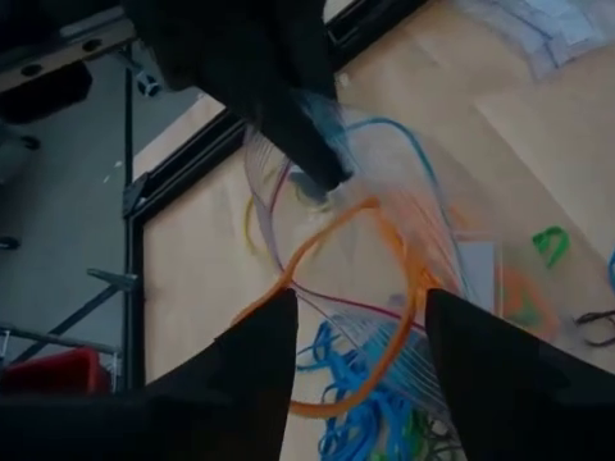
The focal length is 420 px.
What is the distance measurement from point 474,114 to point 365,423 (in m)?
0.288

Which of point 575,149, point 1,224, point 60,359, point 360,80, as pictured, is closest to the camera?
point 575,149

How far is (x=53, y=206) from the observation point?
294.5cm

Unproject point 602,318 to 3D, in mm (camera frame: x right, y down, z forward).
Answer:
(194, 58, 258)

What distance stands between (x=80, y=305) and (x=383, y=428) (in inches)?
88.40

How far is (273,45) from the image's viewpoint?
0.141 meters

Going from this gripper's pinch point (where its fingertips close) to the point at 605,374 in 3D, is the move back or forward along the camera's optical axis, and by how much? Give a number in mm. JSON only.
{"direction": "back", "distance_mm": 48}

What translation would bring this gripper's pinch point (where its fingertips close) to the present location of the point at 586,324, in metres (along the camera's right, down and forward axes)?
(0.169, 0.043, 0.154)

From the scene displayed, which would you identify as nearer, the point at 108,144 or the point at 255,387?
the point at 255,387

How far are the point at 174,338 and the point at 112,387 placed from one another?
3.033 feet

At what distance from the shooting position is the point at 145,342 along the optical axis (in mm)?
532

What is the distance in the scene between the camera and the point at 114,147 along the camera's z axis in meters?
2.773

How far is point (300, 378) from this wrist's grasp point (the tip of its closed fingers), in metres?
0.293

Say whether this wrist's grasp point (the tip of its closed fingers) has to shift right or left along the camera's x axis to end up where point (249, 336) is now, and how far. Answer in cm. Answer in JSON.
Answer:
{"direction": "left", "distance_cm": 2.7}

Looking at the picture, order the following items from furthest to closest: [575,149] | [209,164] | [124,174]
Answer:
[124,174] → [209,164] → [575,149]

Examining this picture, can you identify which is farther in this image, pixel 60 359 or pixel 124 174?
pixel 124 174

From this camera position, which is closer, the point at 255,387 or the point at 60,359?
the point at 255,387

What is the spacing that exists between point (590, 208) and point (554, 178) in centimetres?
3.6

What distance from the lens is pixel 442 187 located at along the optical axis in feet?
1.217

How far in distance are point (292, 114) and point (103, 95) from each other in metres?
3.721

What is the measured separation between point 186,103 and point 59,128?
1.801 metres

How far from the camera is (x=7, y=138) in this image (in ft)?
12.050

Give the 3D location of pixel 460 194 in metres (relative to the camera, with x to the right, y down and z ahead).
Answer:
(0.135, -0.032, 0.358)

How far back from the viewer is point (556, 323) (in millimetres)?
273

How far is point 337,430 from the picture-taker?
1.066 feet

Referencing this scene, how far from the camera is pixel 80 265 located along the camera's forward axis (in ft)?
7.740

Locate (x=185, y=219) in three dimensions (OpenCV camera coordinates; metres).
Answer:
(-0.171, -0.015, 0.593)
